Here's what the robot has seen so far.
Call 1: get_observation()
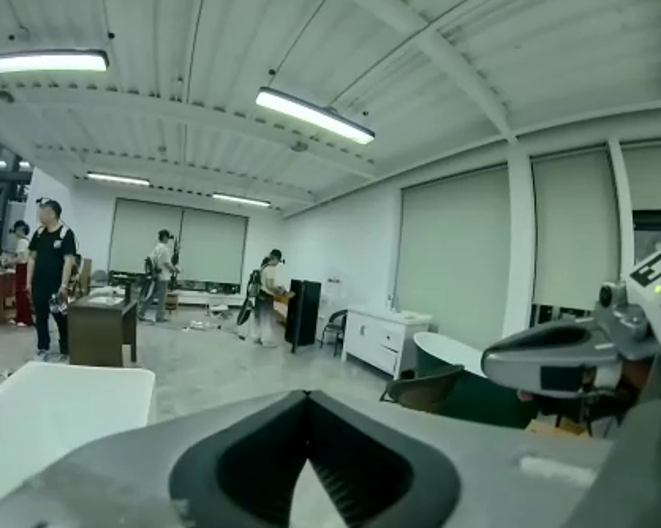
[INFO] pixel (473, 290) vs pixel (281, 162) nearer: Pixel (473, 290).
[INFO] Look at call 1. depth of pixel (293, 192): 4.58 metres.
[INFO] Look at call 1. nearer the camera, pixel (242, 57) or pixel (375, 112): Pixel (242, 57).
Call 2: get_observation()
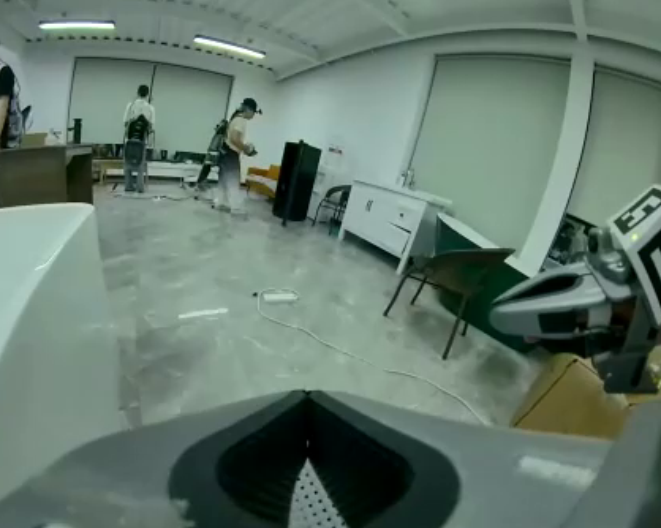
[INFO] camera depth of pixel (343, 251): 2.47 metres.
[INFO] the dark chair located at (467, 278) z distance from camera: 1.15 metres.
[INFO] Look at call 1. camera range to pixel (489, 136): 2.03 metres.
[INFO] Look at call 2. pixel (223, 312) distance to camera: 1.11 metres.
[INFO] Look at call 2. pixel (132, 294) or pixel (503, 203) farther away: Pixel (503, 203).
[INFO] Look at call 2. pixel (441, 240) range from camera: 1.79 metres.
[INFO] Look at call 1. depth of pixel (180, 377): 1.94 metres.
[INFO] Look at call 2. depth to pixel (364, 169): 3.11 metres.
